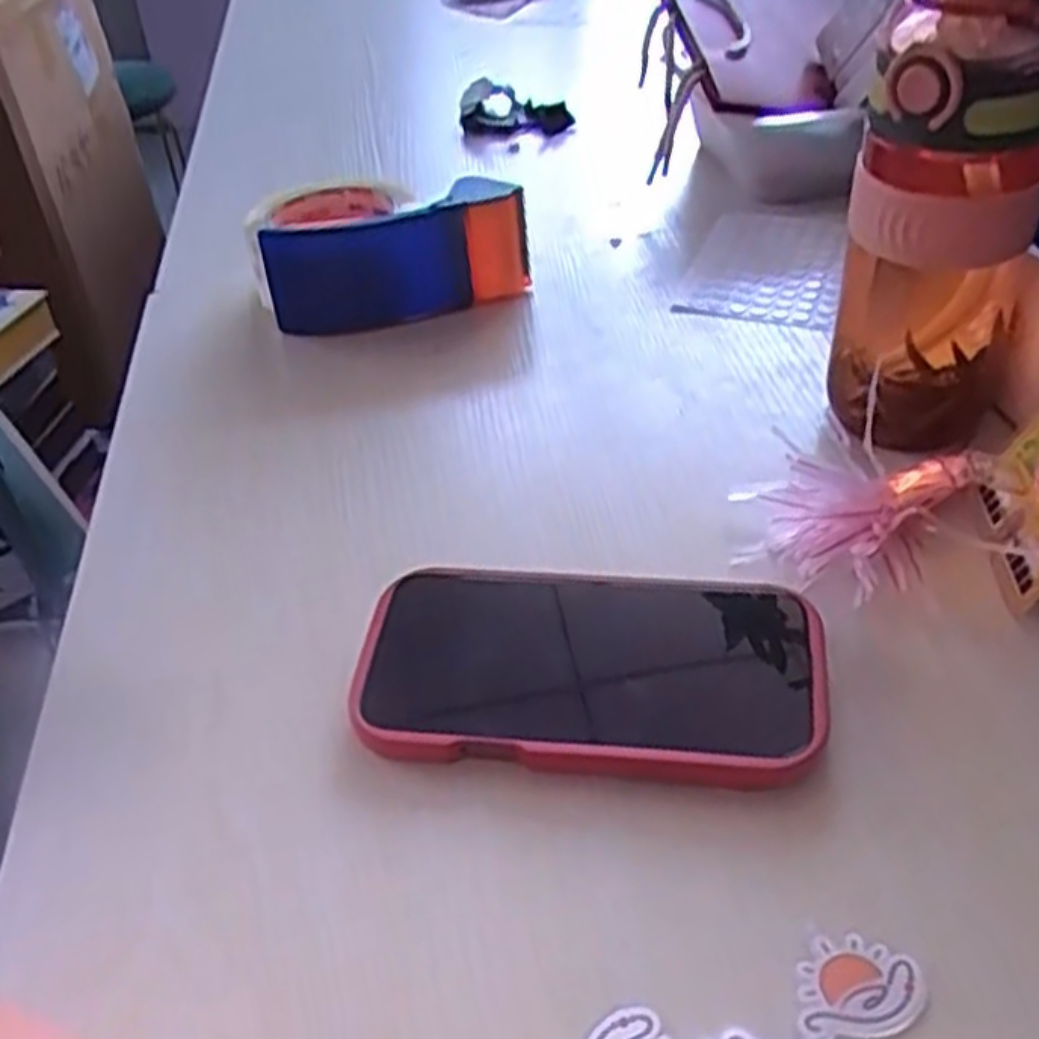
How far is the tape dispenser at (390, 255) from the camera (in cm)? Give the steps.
Edge pixels: (254, 264), (528, 240)
True size across the view ≈ 15.8 cm
Size in pixels = sqrt((528 - 254)^2 + (264 - 240)^2) = 275 px
Focal length ≈ 1070 px
Depth = focal length * true size / size in pixels = 1070 * 15.8 / 275 = 61.5 cm
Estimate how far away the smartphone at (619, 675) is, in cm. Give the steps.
Edge pixels: (357, 657), (829, 693)
True size across the view ≈ 17.2 cm
Size in pixels = sqrt((829 - 357)^2 + (693 - 657)^2) = 473 px
Depth = focal length * true size / size in pixels = 1070 * 17.2 / 473 = 38.9 cm
